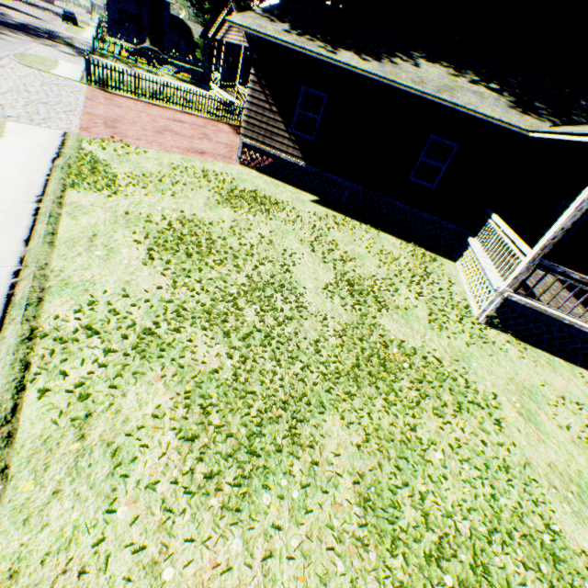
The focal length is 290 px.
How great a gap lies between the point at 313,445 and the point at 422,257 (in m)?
8.70

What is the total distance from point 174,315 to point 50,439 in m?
2.15

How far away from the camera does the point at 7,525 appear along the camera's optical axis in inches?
96.0

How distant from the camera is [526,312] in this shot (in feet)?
24.6

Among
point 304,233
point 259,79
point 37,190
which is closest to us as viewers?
point 37,190

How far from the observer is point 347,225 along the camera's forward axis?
10.8m

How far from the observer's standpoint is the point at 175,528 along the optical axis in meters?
2.74

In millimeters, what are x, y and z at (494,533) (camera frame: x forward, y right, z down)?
(3598, 2457, 2929)

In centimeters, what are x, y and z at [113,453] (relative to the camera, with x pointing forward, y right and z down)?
(301, -185, 163)

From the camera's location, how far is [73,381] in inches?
138

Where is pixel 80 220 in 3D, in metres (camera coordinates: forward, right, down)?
(6.14, -4.46, -1.54)

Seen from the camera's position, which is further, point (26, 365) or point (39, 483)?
point (26, 365)

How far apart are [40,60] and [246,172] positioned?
16454mm

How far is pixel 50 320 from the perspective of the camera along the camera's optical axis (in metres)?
4.07

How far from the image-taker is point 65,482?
2.76 metres

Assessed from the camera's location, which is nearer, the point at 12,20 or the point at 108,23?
the point at 12,20

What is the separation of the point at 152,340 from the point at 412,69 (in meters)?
11.8

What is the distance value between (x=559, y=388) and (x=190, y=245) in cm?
888

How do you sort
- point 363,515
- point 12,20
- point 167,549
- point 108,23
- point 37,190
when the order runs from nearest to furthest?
point 167,549 < point 363,515 < point 37,190 < point 12,20 < point 108,23

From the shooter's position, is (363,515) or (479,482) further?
(479,482)

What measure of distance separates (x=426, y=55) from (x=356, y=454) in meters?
14.2

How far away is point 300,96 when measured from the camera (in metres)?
11.0

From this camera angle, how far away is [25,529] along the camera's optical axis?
2.45 metres
